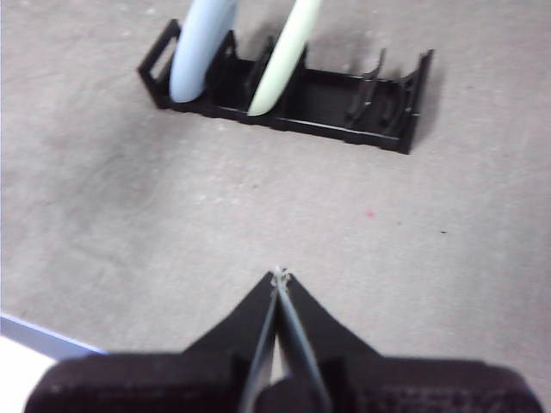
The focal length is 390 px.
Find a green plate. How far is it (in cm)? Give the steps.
Position in the image: (284, 56)
Endpoints: (273, 52), (298, 63)
Span in the image = √((298 - 273)² + (63 - 52)²) = 27 px
Actual span ≈ 3.2 cm
Distance = focal length · actual span / span in the image = 390 · 3.2 / 27 = 46.2 cm
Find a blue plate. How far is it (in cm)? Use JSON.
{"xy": [200, 47], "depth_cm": 48.5}
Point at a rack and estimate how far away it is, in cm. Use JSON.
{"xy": [344, 103], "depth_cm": 57.8}
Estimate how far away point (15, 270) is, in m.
0.511
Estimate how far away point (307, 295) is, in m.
0.111
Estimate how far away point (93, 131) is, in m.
0.616
